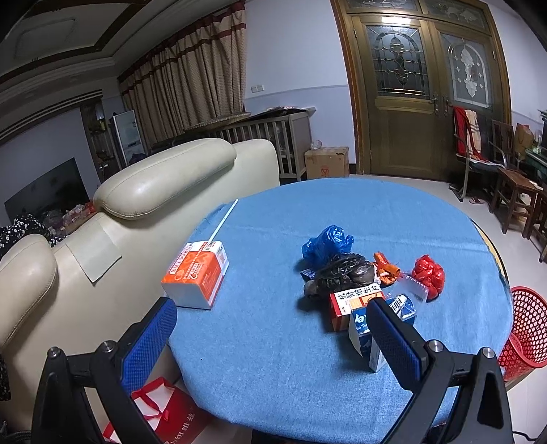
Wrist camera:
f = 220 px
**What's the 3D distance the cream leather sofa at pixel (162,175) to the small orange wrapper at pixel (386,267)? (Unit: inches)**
~24.3 inches

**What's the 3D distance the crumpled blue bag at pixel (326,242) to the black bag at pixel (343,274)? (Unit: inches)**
~3.2 inches

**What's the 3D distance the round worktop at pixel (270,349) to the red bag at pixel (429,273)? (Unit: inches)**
~12.2 inches

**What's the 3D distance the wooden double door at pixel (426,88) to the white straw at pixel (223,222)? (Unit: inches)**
~107.7 inches

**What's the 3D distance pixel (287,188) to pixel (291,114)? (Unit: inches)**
~59.6 inches

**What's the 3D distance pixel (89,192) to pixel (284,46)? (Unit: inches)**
~150.8 inches

